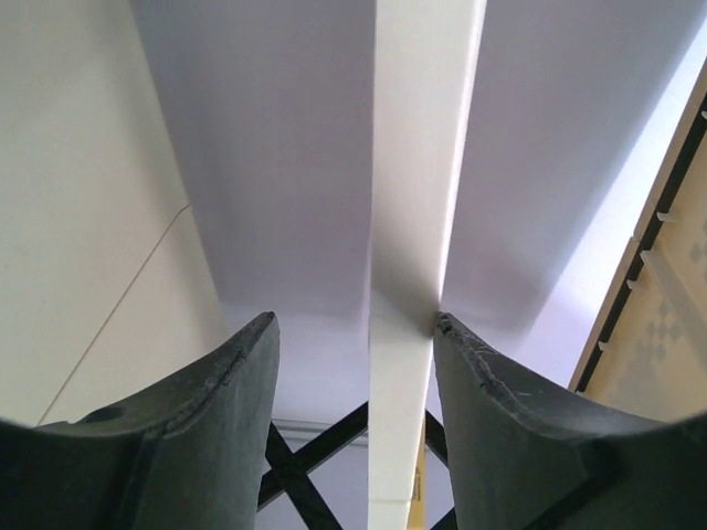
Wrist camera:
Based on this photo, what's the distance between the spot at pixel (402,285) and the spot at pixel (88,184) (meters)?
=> Roughly 0.255 m in a straight line.
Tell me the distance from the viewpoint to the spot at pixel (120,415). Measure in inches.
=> Maybe 2.9 in.
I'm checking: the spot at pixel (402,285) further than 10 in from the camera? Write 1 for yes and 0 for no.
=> 0
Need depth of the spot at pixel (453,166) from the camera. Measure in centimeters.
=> Around 12.2 cm.
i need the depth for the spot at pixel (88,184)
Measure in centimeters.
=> 30.9 cm from the camera.
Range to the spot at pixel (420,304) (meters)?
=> Roughly 0.149 m from the viewpoint.
